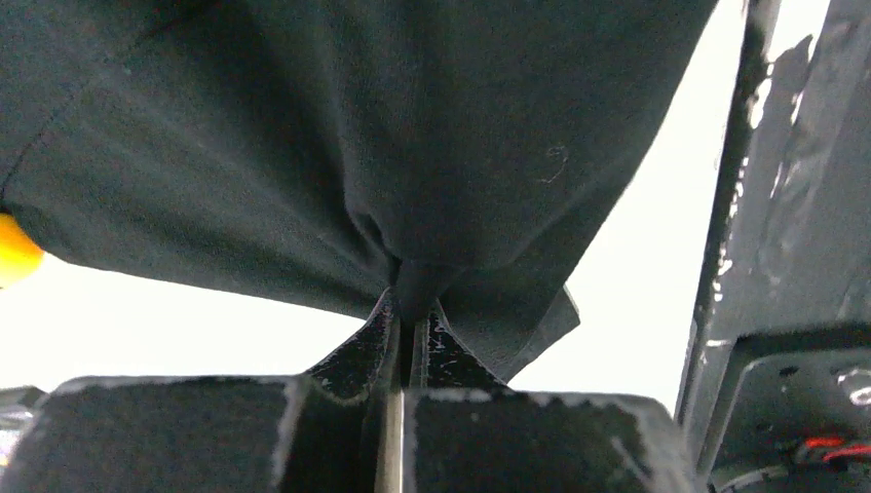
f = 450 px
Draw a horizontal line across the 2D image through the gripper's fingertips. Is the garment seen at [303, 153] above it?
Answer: Yes.
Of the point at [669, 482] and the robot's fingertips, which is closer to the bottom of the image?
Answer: The point at [669, 482] is closer to the bottom edge than the robot's fingertips.
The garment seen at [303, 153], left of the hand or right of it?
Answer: Left, I think.
